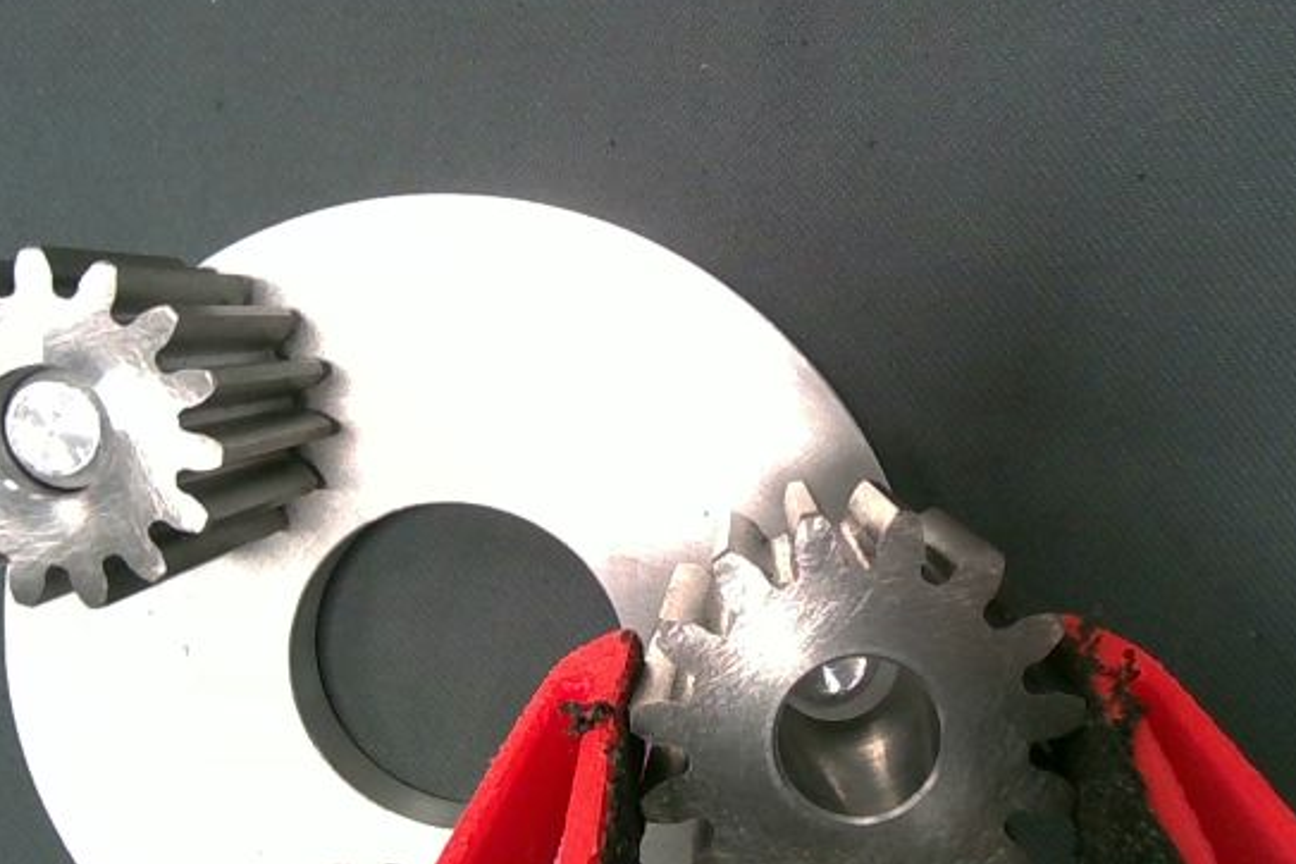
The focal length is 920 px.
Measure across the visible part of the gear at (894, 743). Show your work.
Actual size ≈ 3.9 cm
Endpoints: (652, 643), (1051, 808)
Size in the image = √((1051 − 652)² + (808 − 643)²) = 432 px
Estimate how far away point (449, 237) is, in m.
0.13
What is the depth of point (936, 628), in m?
0.08
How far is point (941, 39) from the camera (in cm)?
13.2
